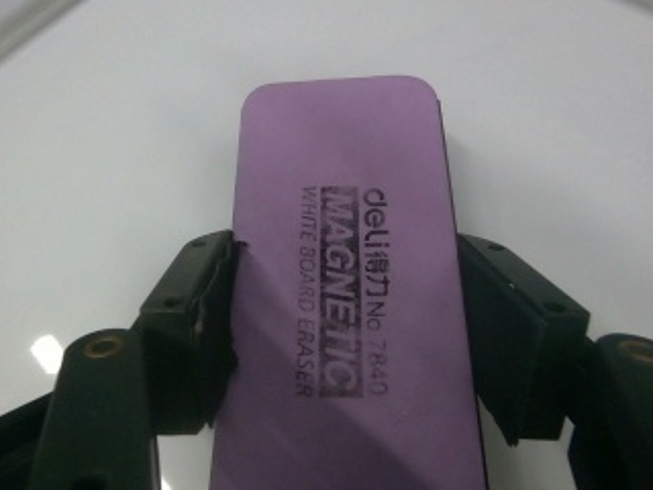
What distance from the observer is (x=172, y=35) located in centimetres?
16.6

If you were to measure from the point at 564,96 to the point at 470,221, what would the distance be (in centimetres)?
5.5

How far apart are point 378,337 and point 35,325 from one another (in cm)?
10.5

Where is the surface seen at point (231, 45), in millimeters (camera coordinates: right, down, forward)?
(-35, -74, 163)

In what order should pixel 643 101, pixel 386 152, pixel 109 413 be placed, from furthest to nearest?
pixel 643 101 → pixel 386 152 → pixel 109 413

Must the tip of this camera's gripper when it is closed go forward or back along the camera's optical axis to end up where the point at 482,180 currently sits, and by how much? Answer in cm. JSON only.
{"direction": "forward", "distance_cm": 2.4}

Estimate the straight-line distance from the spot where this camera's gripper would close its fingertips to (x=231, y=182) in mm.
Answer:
50

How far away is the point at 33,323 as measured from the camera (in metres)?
0.12

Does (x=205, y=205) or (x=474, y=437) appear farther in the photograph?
(x=205, y=205)

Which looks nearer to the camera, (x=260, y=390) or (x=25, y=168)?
(x=260, y=390)

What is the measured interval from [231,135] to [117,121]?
0.04 m

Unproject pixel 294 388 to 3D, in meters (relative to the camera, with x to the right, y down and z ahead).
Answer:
(-0.006, 0.025, 0.078)

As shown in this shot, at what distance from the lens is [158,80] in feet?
0.52

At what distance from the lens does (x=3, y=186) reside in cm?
14.4

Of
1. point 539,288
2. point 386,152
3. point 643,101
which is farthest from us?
point 643,101

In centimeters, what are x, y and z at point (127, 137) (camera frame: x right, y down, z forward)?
(-6.9, -3.7, 14.9)

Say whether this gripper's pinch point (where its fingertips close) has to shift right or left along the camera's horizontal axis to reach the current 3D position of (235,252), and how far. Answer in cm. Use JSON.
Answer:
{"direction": "left", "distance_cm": 1.9}

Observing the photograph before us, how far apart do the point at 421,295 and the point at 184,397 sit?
0.147 ft

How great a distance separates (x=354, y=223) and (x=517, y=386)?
40mm

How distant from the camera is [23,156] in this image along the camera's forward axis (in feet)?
0.49

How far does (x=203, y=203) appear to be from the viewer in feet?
0.45

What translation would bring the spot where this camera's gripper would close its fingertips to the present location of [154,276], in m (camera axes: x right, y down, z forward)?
(-0.053, 0.003, 0.017)

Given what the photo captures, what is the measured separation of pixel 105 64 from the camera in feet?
0.53

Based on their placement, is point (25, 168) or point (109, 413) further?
point (25, 168)

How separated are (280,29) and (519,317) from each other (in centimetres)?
13.9

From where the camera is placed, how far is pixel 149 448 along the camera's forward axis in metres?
0.05

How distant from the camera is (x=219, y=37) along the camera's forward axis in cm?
16.4
